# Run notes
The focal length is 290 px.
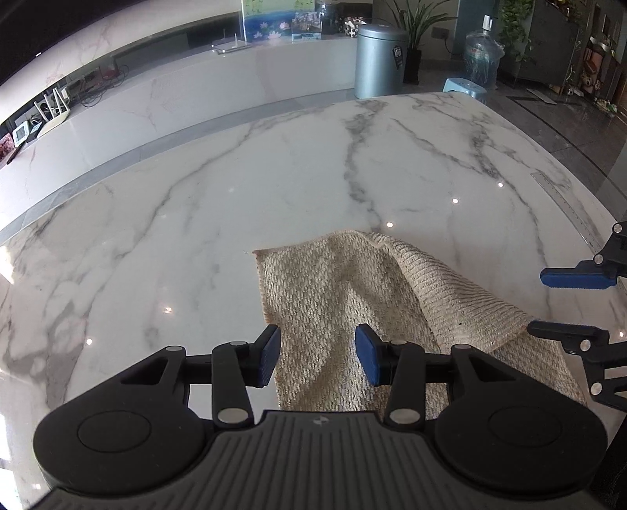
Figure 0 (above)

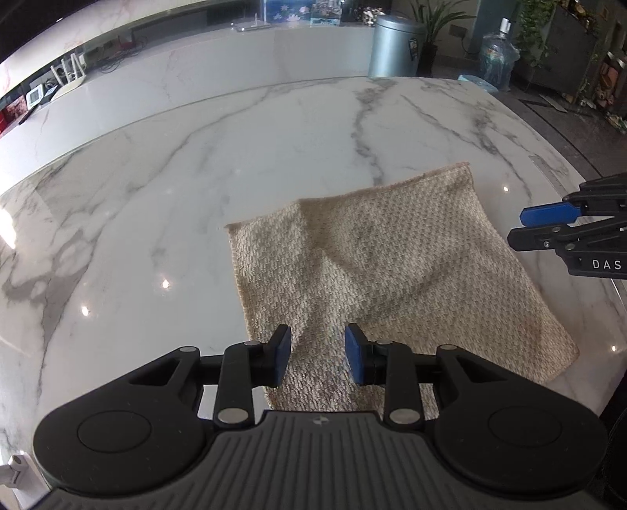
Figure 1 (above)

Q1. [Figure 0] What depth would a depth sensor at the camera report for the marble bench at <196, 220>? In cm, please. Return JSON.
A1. {"answer_cm": 28}

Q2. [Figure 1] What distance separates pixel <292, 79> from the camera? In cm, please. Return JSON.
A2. {"answer_cm": 129}

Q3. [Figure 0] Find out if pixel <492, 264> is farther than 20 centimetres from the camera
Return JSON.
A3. {"answer": true}

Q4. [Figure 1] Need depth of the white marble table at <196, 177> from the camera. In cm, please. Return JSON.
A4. {"answer_cm": 28}

